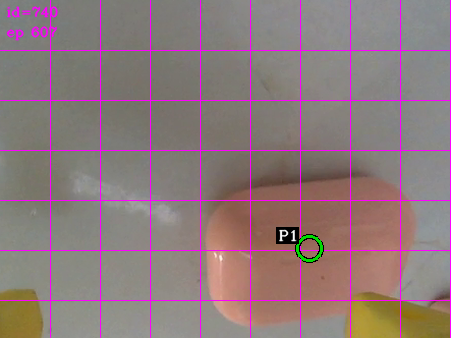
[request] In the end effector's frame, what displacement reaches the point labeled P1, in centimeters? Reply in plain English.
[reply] 3.1 cm right, 0.4 cm up and 1.8 cm forward, gripper frame.
